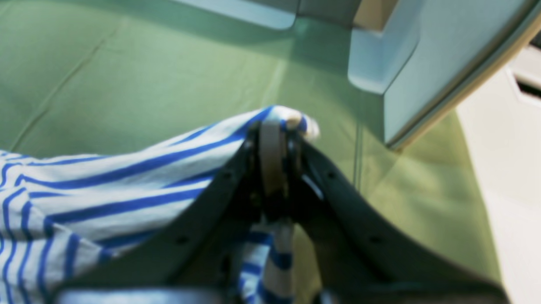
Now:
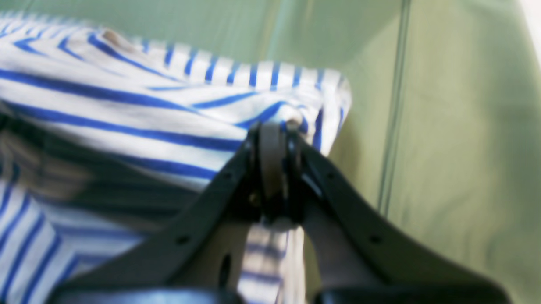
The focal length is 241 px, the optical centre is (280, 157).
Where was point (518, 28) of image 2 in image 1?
[475, 231]
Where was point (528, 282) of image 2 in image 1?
out of view
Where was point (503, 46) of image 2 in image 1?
[462, 258]
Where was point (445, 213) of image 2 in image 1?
out of view
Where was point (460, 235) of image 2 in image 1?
out of view
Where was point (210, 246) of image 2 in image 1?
on the gripper
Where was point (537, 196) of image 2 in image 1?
out of view
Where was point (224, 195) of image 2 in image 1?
on the gripper
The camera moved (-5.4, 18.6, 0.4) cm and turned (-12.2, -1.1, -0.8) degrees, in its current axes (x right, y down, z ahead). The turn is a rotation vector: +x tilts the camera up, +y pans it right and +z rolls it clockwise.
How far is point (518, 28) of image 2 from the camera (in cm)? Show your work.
In image 1: (475, 231)
Lens distortion: small
With the camera's turn undone = (475, 231) rotated by (12.2, 1.1, 0.8) degrees = (474, 181)
Shift in y = 181 - 28 = 153 px
Pixels from centre = 181 - 157 = 24 px
Depth = (focal length * move down - pixels from centre * move ahead) / shift = (241 * 18.6 - 24 * 0.4) / 153 = (4482.6 - 9.6) / 153 = 4473 / 153 = 29.2 cm
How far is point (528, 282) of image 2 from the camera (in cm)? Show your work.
In image 1: out of view, so can't triangulate
Estimated depth ~ 19.9 cm
